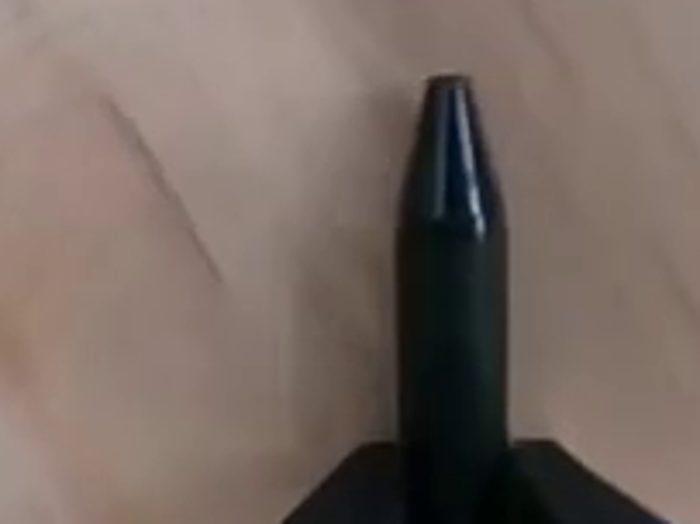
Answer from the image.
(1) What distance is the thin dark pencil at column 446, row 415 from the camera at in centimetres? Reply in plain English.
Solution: The depth is 9.6 centimetres.
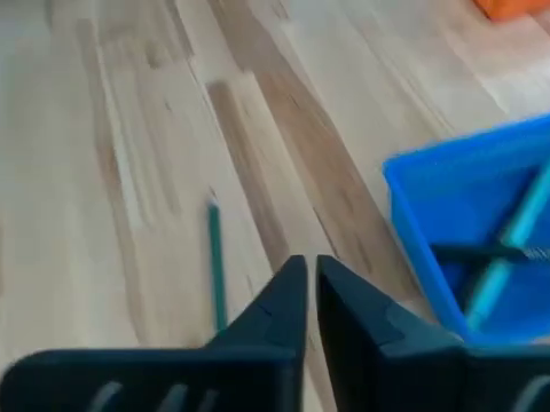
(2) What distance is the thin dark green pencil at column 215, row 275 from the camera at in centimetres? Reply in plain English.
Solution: The depth is 25.5 centimetres.
